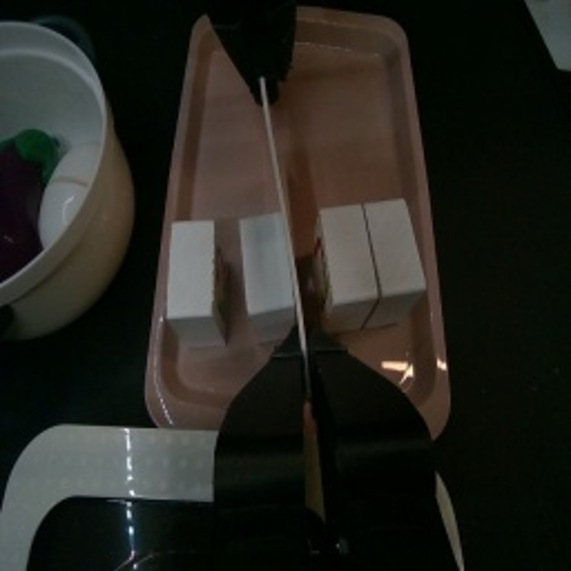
Depth of the pink tray at 357,90 from the viewer? No need to be exact. Say it as you would aloud. Not visible? Then just say "None". Answer: twenty-three centimetres
Can you estimate how far the surface at 159,172 is from the surface at 471,85? No need to be exact. Say it as you would aloud. Answer: twenty-one centimetres
